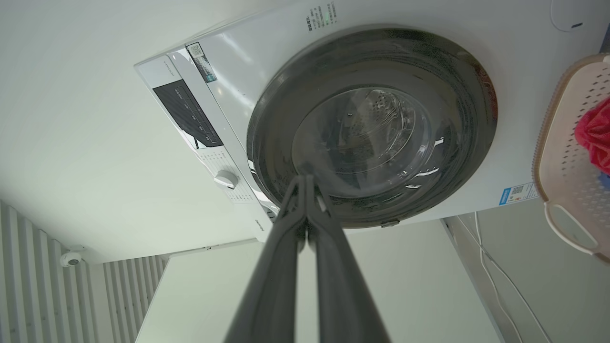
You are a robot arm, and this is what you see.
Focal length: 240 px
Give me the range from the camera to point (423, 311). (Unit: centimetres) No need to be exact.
109 cm
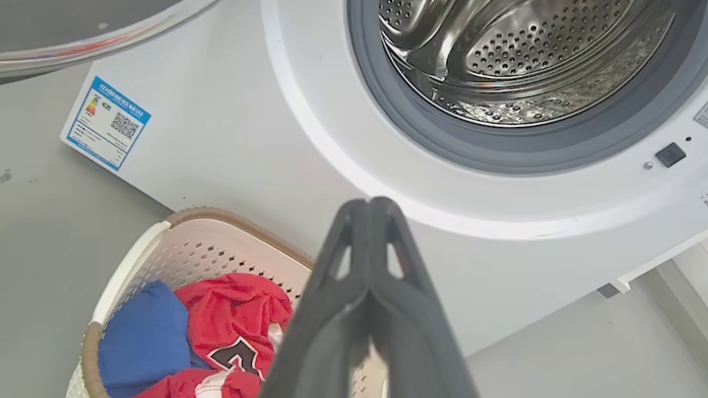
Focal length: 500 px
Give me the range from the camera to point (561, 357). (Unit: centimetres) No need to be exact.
105 cm
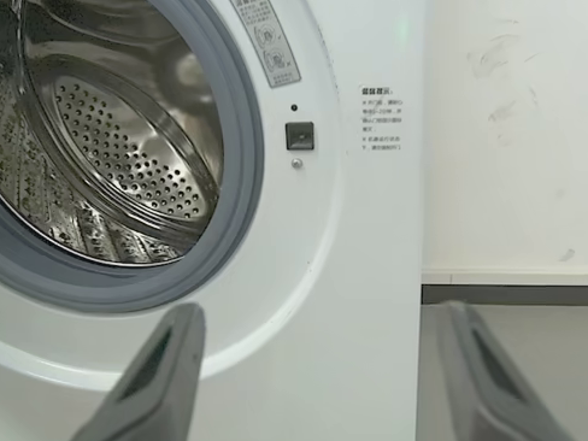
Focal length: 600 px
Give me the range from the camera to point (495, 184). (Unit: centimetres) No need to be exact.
104 cm
